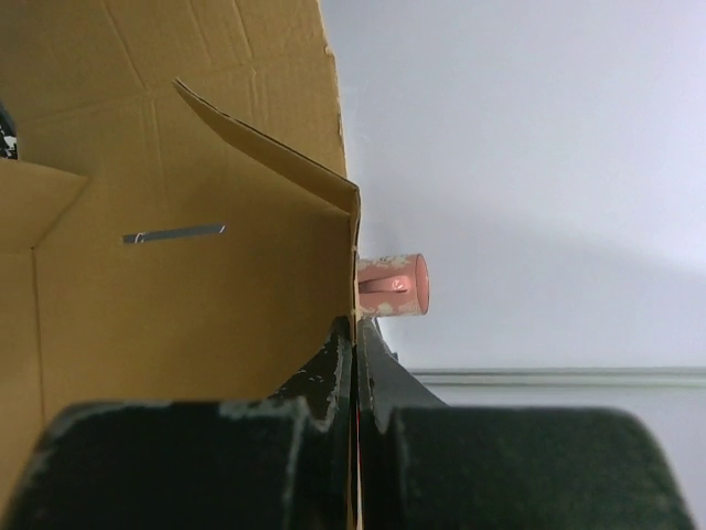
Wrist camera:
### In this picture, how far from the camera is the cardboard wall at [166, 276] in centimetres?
19.0

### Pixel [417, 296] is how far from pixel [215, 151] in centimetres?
42.3

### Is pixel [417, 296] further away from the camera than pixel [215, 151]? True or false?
true

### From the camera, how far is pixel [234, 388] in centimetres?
17.9

